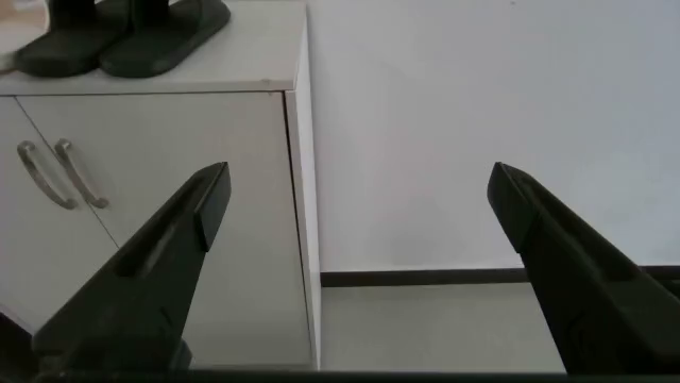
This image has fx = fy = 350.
Q: What is the distance between the camera and pixel <235, 162>? Round it. Write numbers in words.
A: forty centimetres
Q: Depth to pixel <70, 287>, please. Round it. Write numbers in words.
A: fifty-nine centimetres
Q: Camera-to-pixel <51, 30> range? Round it. Write numbers in words.
A: forty centimetres
